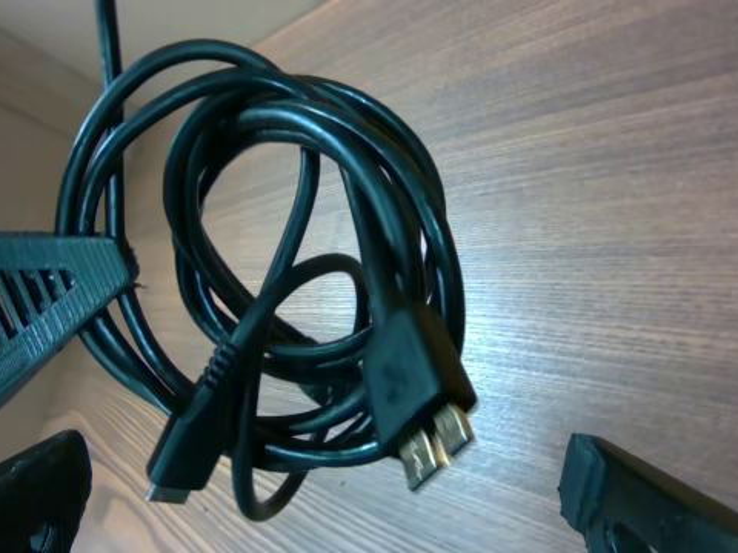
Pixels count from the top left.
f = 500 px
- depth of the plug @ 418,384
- 8.4cm
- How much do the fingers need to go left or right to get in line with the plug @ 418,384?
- right by 1.5cm
